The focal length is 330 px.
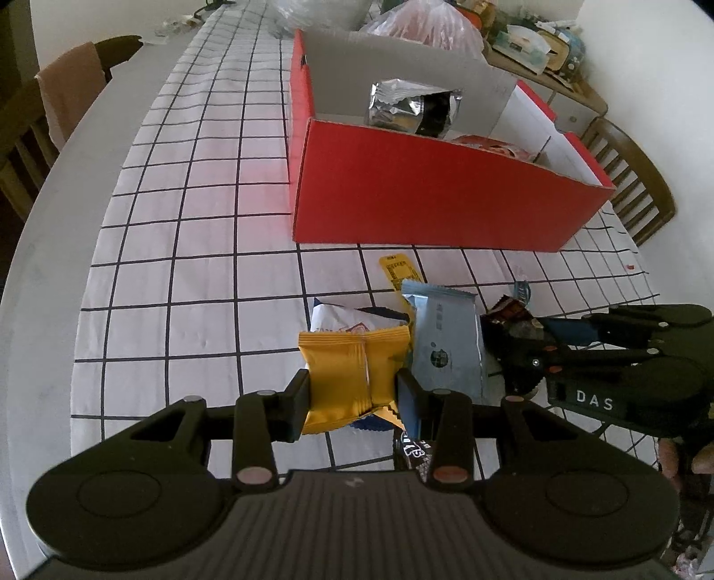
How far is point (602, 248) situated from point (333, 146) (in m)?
0.390

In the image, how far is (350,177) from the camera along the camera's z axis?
0.193 meters

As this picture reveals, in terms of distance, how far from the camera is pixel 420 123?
6.30 inches

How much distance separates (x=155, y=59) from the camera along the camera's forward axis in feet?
1.270

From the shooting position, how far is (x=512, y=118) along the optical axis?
34.8 centimetres

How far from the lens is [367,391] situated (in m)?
0.134

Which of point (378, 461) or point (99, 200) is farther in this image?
point (99, 200)

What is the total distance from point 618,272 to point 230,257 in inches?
17.70

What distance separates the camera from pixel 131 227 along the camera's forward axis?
222 millimetres

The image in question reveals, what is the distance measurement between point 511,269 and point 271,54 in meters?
0.483

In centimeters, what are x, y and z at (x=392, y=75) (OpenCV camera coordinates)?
(4.5, -25.1, 31.5)

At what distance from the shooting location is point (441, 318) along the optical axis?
7.81 inches

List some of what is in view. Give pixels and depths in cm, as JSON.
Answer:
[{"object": "silver bag", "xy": [411, 106], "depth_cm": 15.2}, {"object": "cardboard divider", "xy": [401, 58], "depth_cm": 29.8}, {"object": "red box", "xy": [428, 196], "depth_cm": 21.4}, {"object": "white wrapper", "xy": [338, 316], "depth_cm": 20.5}, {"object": "yellow snack packet", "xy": [354, 374], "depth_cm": 13.6}, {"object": "flat yellow sachet", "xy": [396, 270], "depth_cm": 23.9}]

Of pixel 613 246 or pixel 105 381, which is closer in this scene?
pixel 105 381

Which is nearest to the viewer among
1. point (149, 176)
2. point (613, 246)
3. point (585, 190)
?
point (585, 190)

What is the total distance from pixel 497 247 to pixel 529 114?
19.0 centimetres

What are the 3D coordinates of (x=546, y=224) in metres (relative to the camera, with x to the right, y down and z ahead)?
(0.172, -0.065, 0.258)

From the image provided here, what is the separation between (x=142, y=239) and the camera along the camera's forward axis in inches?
8.64
